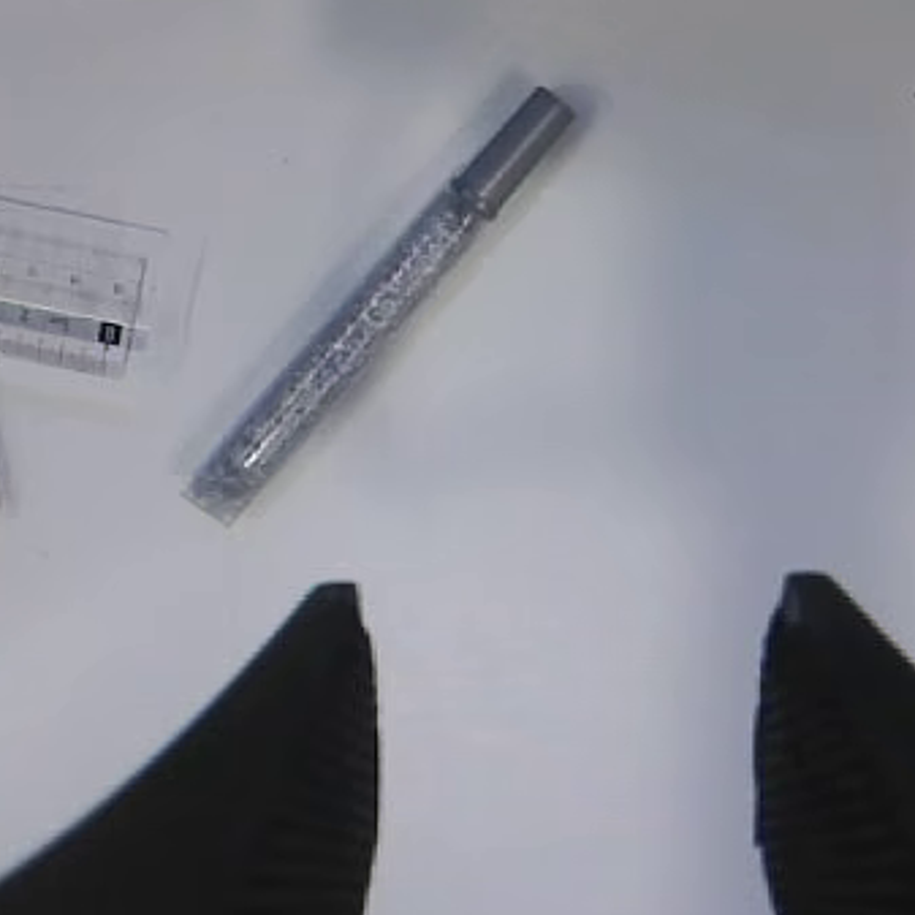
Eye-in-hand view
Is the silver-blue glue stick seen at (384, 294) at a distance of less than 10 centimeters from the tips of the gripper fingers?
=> No.
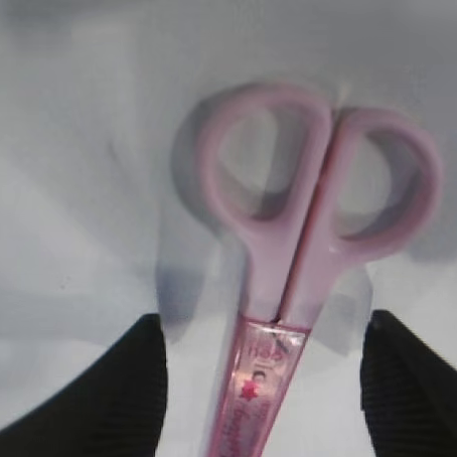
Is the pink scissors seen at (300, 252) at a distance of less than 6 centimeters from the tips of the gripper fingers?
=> Yes.
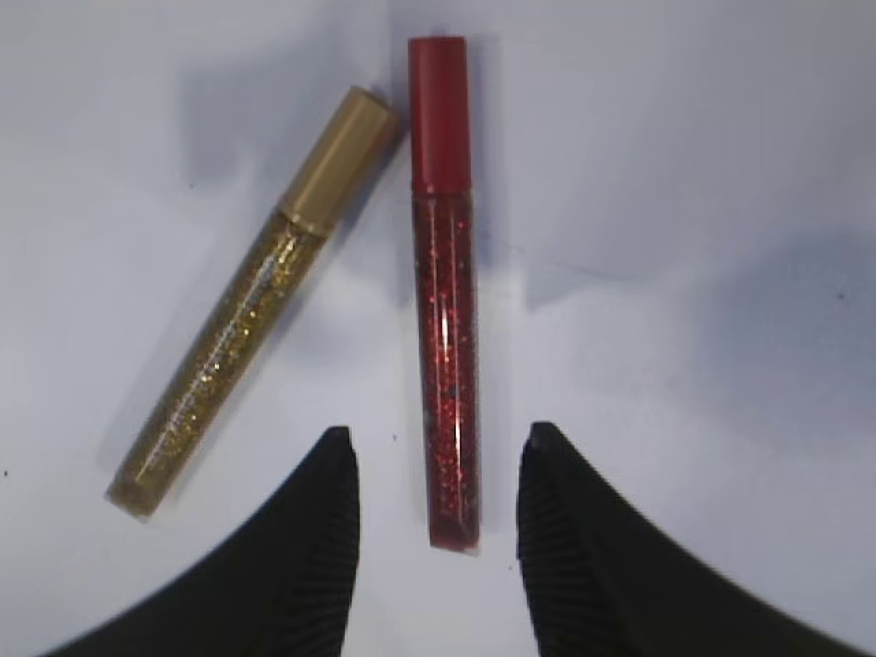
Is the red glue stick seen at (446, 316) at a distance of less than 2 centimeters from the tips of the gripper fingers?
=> No.
